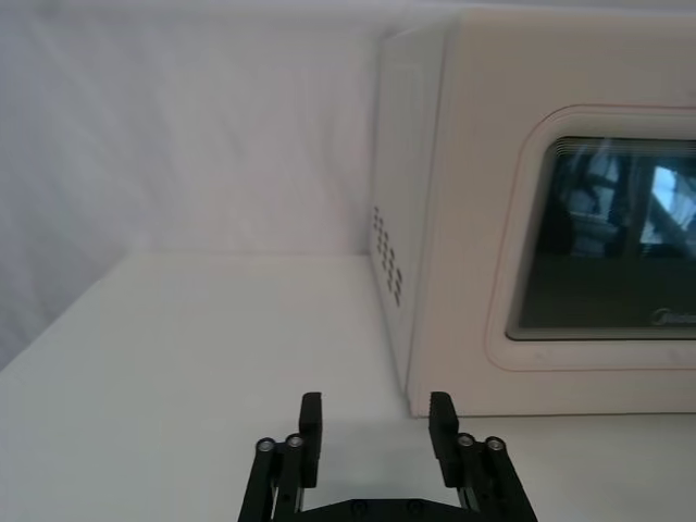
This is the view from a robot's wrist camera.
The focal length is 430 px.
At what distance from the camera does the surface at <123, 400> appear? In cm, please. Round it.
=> roughly 31 centimeters
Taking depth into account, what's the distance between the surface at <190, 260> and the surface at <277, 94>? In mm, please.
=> roughly 221 millimeters
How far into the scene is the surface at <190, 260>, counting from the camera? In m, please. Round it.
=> roughly 0.52 meters
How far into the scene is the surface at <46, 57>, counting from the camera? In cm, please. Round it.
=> roughly 43 centimeters
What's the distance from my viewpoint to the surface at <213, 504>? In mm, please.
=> roughly 246 millimeters
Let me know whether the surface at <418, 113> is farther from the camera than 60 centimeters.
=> no
